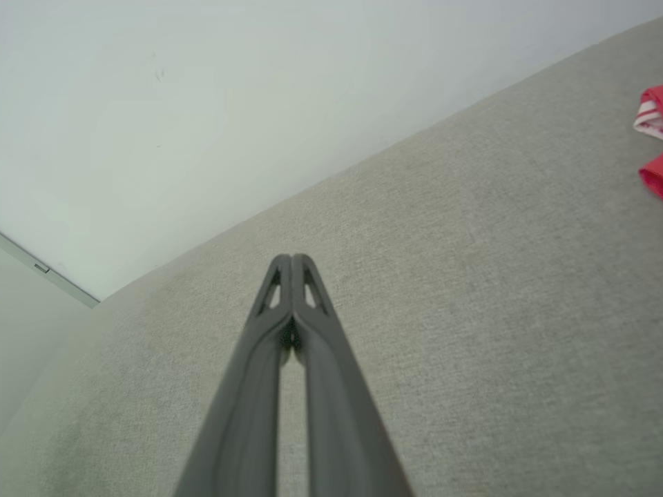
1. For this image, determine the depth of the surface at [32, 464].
The camera sees the surface at [32, 464] at a depth of 35.0 cm.
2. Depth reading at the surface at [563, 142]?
The camera's distance to the surface at [563, 142] comes out to 29.6 cm.
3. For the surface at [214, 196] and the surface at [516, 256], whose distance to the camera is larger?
Out of the surface at [214, 196] and the surface at [516, 256], the one further from the camera is the surface at [214, 196].
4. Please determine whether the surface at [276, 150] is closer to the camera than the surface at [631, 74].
No
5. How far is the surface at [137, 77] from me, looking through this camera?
Looking through the camera, the surface at [137, 77] is about 55.6 cm away.
